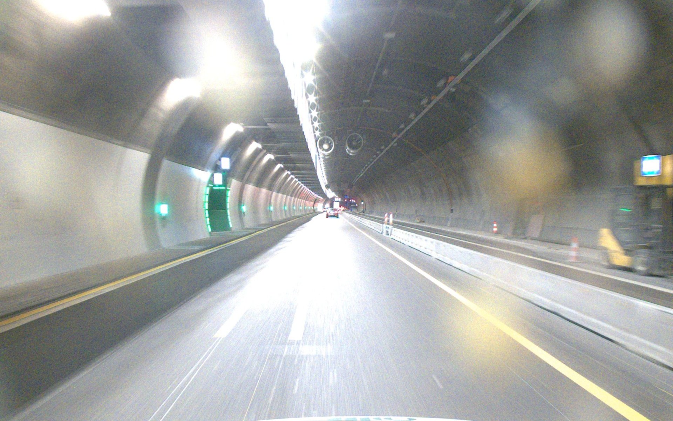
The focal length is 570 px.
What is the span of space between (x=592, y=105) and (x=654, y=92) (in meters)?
3.58

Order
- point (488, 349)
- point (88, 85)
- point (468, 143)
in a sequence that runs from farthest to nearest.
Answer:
1. point (468, 143)
2. point (88, 85)
3. point (488, 349)

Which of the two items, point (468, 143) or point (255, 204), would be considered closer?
point (468, 143)

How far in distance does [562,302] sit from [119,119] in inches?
456

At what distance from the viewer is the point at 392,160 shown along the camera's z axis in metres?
65.6

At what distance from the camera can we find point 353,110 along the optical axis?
1606 inches

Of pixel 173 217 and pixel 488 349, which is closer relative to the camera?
pixel 488 349

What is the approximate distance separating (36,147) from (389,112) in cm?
3058

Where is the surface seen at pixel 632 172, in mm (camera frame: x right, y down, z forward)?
(10274, -1163, 20011)

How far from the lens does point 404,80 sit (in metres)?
30.5

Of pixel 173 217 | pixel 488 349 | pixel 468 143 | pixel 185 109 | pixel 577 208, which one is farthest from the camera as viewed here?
pixel 468 143

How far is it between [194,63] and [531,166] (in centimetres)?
1970

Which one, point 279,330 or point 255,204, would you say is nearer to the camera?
point 279,330

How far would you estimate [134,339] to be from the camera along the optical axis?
252 inches

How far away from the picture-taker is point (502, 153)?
31.3 m

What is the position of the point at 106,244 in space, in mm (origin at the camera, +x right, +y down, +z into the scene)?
(-6204, 940, 14893)

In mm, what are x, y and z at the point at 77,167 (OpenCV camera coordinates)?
(-6216, -884, 13291)

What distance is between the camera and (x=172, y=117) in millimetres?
18593

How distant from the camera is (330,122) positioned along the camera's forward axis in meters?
45.0

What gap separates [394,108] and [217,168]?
573 inches

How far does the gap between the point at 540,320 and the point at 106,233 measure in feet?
38.1

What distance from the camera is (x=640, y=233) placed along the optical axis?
46.6ft

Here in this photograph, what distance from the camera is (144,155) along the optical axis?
1767cm
